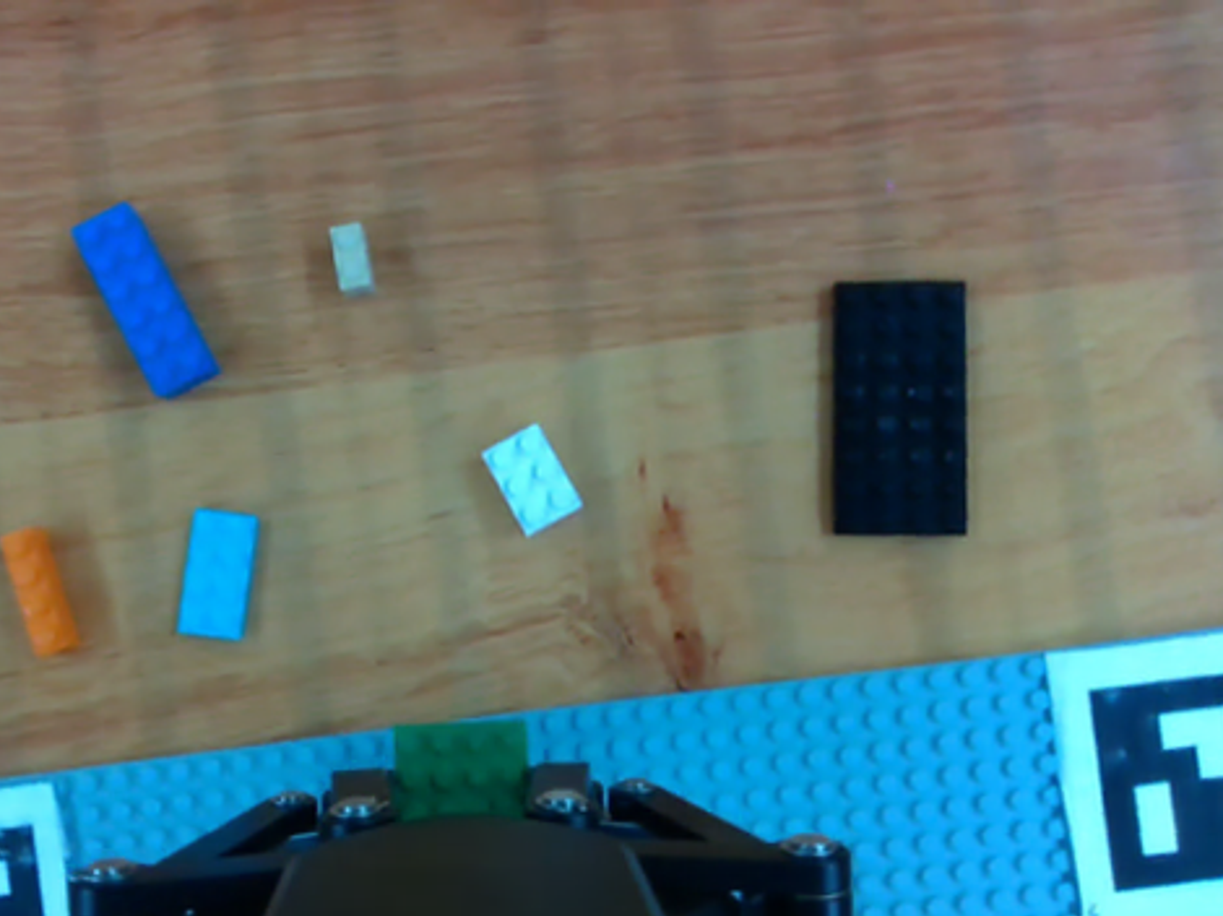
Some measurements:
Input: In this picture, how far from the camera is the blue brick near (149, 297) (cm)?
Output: The blue brick near (149, 297) sits about 28.6cm away.
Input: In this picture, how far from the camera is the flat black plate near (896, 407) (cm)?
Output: The flat black plate near (896, 407) sits about 28.6cm away.
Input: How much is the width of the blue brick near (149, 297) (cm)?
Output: 1.6cm
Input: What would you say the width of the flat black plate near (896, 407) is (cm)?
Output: Maybe 3.1cm.
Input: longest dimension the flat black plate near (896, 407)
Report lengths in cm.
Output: About 6.1cm.
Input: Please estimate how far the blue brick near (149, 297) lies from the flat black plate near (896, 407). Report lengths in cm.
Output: About 18.3cm.
